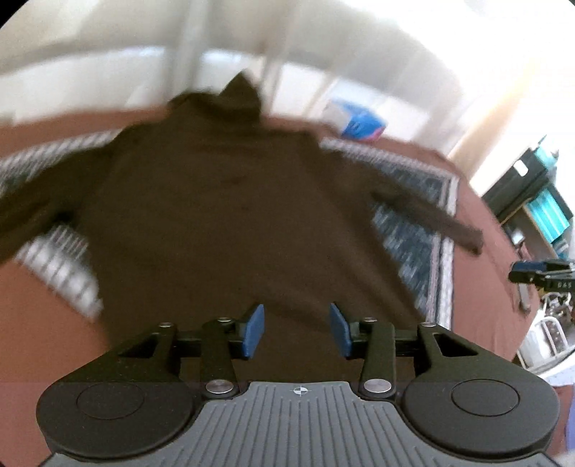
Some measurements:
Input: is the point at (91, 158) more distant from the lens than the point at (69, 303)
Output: Yes.
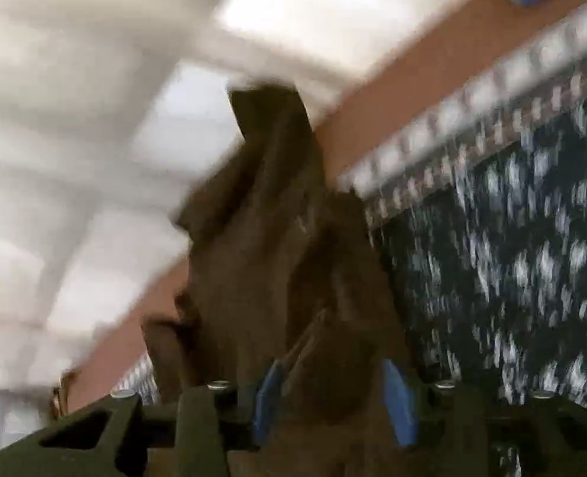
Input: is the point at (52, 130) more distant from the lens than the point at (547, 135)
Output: Yes.
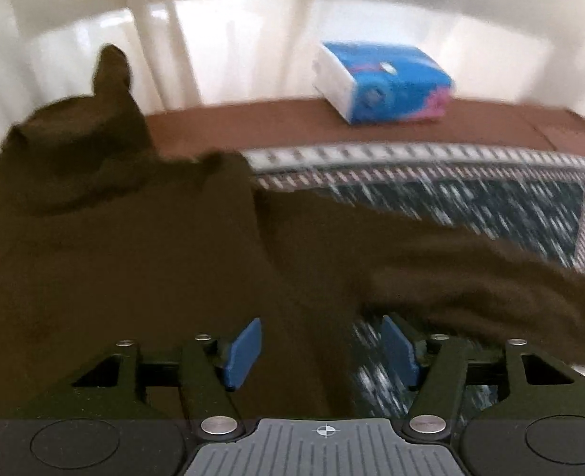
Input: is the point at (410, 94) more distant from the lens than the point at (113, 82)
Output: Yes.
